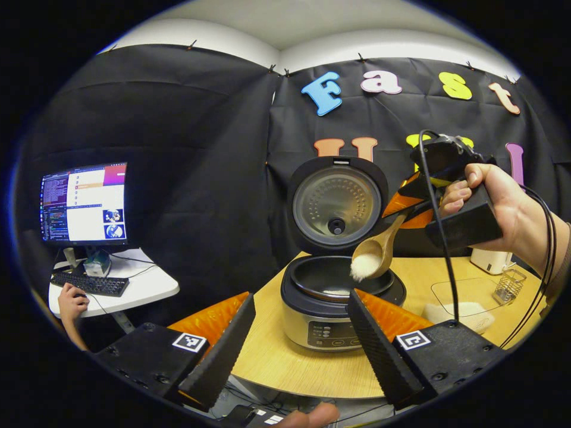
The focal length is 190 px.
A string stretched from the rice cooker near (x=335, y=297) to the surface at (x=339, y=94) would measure 41.6 inches.
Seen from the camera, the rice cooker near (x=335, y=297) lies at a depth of 9.0 inches.
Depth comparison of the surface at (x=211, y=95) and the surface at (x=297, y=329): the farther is the surface at (x=211, y=95).
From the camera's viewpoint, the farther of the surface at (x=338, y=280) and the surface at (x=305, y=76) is the surface at (x=305, y=76).
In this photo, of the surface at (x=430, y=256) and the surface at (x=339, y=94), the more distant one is the surface at (x=339, y=94).
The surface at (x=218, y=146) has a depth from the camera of 32.2 inches.
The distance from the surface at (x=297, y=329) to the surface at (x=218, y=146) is 34.6 inches.
